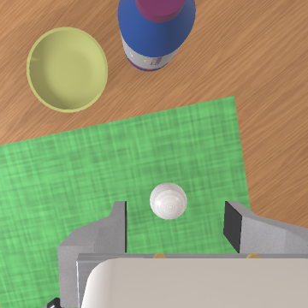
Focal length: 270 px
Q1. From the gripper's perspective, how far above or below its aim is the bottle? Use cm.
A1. 11.4 up

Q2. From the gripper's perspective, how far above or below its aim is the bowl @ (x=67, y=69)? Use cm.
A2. 10.5 up

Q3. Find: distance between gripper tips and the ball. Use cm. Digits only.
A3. 11.4

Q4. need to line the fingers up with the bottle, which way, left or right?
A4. left

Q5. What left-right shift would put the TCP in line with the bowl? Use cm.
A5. 9.4 to the left

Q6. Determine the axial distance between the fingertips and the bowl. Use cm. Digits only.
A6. 14.9

